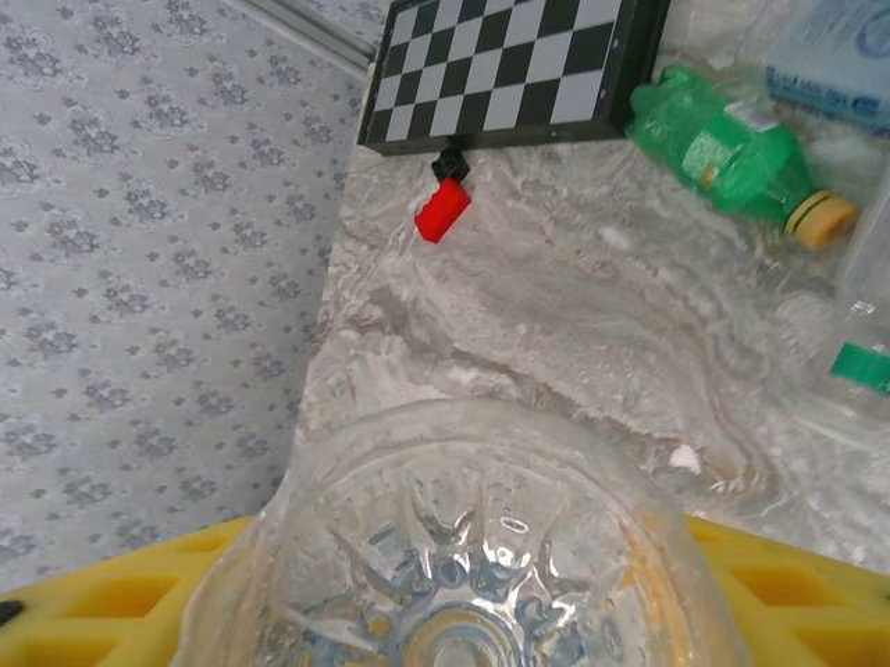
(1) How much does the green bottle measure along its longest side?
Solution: The longest measurement of the green bottle is around 161 mm.
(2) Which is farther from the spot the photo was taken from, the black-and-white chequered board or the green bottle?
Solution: In terms of distance to the camera, between the black-and-white chequered board and the green bottle the larger belongs to the black-and-white chequered board.
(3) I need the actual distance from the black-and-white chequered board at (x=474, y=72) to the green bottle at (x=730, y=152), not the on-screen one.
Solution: The Euclidean distance from the black-and-white chequered board at (x=474, y=72) to the green bottle at (x=730, y=152) measures 293 mm.
